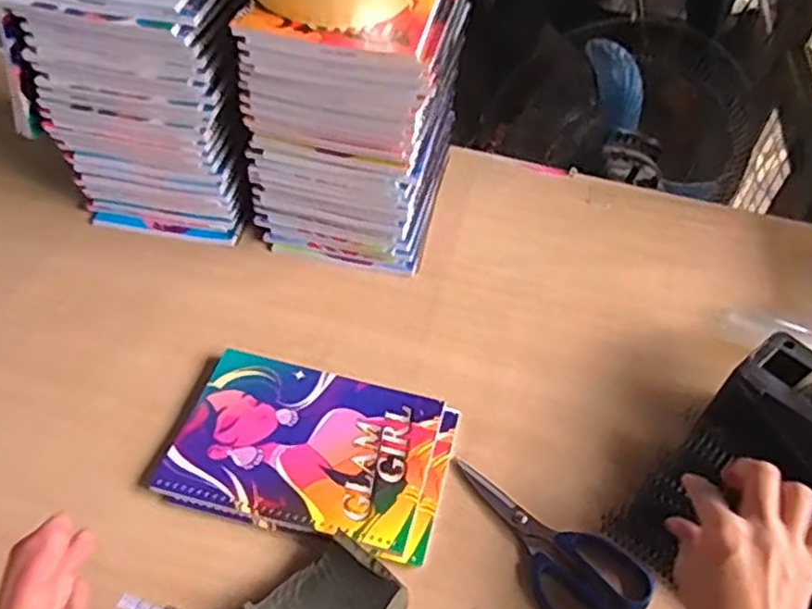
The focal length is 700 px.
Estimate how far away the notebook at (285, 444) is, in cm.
56.3
